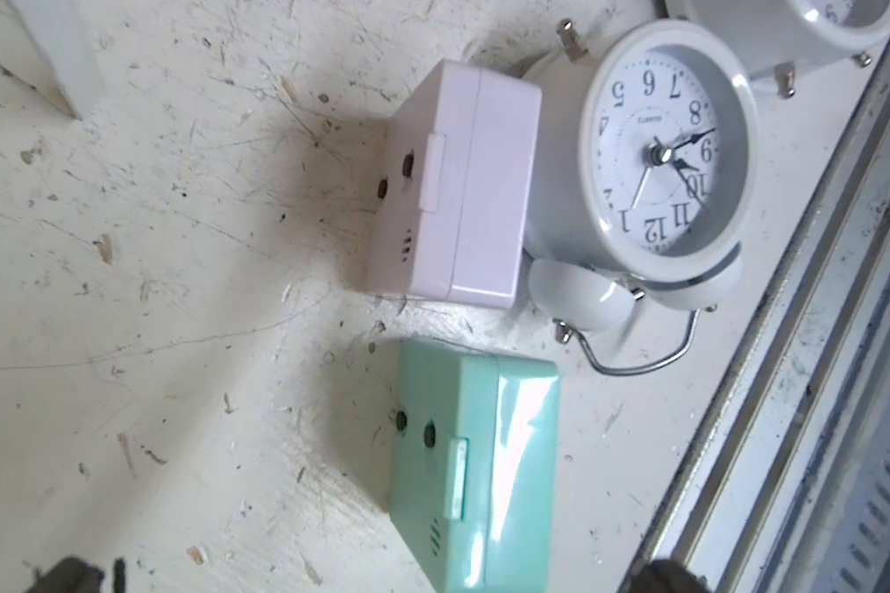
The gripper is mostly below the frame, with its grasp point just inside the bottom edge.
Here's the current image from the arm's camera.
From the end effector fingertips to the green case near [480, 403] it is 2.7 inches.
